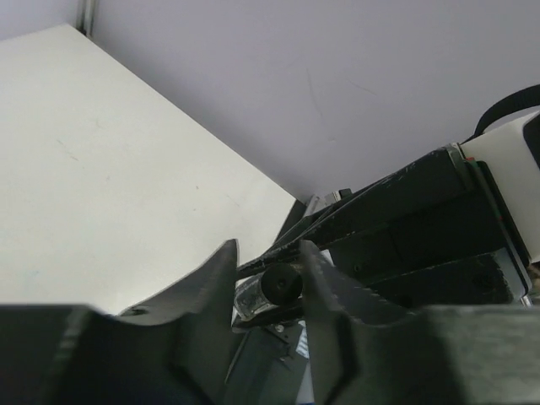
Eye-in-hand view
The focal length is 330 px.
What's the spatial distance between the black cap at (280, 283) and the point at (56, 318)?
0.095 metres
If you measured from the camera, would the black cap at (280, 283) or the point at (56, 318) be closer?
the point at (56, 318)
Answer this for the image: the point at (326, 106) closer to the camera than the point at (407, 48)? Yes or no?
no
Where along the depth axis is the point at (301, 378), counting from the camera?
0.607 metres
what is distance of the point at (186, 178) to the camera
0.722 metres
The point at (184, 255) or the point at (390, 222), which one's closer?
the point at (390, 222)
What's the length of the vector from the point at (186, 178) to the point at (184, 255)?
0.183 metres
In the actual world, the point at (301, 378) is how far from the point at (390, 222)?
0.546 metres
